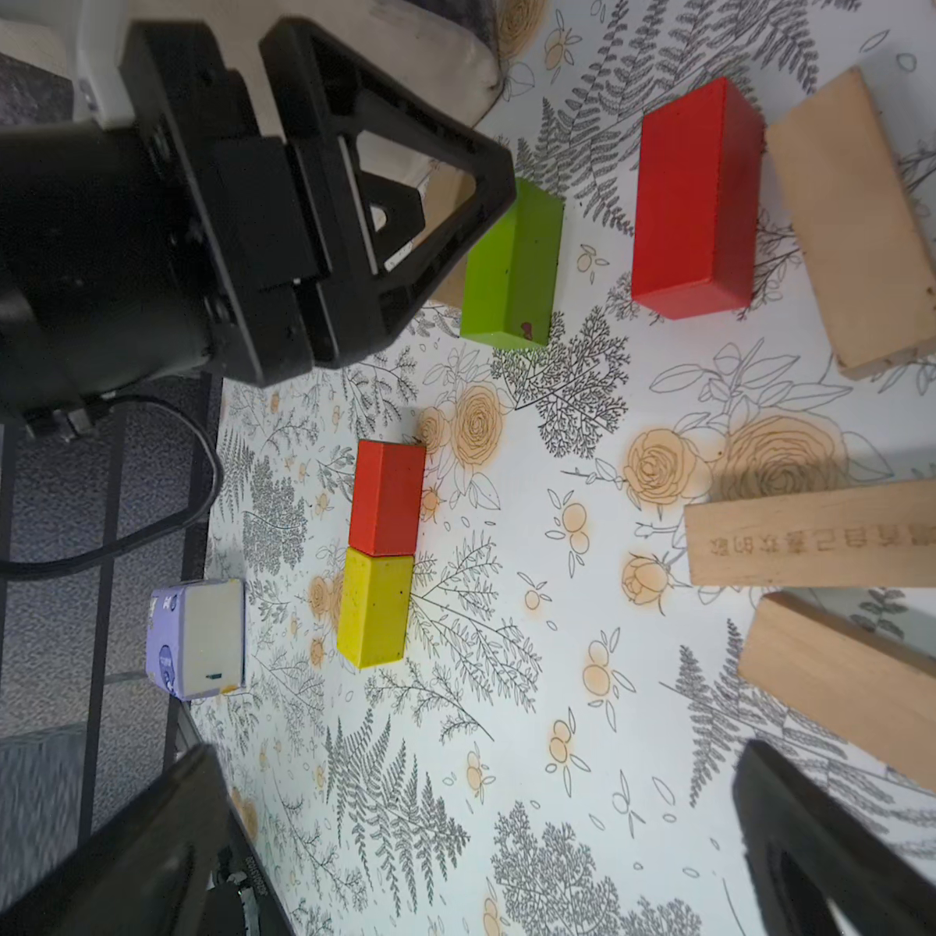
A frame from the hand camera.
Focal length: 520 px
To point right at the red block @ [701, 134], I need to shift 0.068 metres to the right and 0.102 metres up.
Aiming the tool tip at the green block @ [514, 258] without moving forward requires 0.016 metres to the right and 0.064 metres up.
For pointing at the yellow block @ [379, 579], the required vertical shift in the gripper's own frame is down.
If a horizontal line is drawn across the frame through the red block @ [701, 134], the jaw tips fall below it.
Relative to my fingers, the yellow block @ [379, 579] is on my left.
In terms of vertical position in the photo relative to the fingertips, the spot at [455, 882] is further down.
